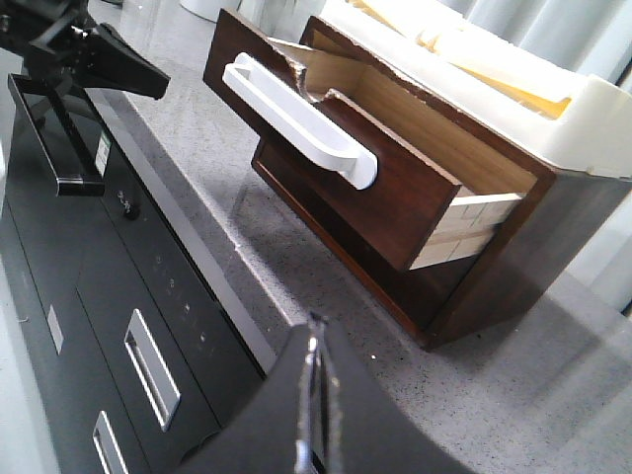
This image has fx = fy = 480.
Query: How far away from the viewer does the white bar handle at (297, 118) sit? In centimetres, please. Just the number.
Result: 41.2
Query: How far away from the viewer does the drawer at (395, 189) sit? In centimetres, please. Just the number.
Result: 34.8
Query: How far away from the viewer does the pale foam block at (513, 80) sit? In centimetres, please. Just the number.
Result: 41.7
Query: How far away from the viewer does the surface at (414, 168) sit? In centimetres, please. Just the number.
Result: 33.5
